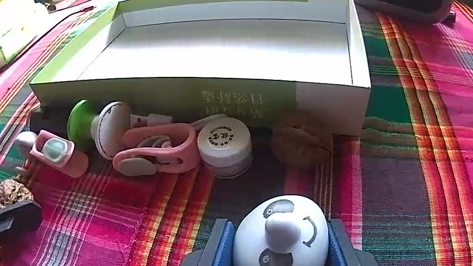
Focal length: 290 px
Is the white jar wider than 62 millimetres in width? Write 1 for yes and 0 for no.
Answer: 0
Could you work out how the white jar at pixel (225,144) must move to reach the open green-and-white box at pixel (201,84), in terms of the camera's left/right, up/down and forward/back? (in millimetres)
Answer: left 15 millimetres; up 32 millimetres; forward 7 millimetres
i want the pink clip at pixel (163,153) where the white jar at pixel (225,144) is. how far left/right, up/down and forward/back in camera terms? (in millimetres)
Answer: right 31 millimetres; up 4 millimetres; forward 2 millimetres
